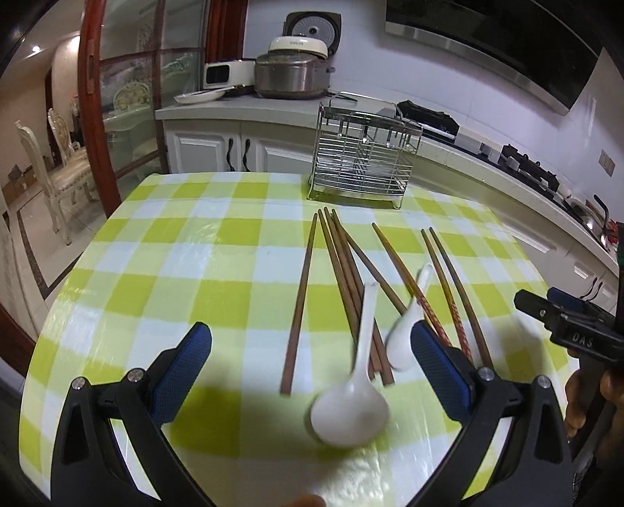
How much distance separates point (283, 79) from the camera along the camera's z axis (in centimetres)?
65.1

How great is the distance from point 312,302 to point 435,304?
5.58 inches

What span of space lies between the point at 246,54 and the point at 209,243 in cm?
124.5

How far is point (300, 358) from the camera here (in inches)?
7.51

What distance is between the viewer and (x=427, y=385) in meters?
0.18

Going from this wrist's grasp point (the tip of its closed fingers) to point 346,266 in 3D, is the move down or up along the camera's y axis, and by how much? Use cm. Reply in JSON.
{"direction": "up", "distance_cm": 2.4}

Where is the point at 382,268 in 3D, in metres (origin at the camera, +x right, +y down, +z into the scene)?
(0.086, 0.014, 0.282)

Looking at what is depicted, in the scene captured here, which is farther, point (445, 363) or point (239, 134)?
point (239, 134)

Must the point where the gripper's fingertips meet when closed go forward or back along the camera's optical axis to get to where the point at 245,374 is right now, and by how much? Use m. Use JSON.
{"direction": "forward", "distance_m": 0.043}

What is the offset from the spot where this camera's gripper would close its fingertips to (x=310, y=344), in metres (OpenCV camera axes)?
(0.000, 0.042, 0.071)

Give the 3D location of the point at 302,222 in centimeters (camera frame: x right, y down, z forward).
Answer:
(-1.3, -4.8, 33.1)

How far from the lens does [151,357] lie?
16.6 cm

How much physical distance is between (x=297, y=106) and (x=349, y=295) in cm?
59.4

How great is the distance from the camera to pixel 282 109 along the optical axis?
1.759 feet

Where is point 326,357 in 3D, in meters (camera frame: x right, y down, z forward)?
(0.013, 0.086, 0.194)

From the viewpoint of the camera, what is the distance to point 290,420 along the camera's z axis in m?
0.15

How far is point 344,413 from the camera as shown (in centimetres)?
14.3

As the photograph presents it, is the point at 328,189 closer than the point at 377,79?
Yes

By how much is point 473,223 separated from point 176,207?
0.55 metres

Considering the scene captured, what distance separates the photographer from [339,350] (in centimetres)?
20.0

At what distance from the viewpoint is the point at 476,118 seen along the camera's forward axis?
759mm

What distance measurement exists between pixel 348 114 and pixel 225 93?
772 millimetres

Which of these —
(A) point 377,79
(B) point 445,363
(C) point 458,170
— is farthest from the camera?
(A) point 377,79

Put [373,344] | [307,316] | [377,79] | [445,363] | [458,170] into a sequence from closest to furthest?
[445,363] < [373,344] < [307,316] < [458,170] < [377,79]

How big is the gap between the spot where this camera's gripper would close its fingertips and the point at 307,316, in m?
0.10

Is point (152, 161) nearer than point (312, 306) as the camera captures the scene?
No

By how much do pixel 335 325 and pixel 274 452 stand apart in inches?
5.01
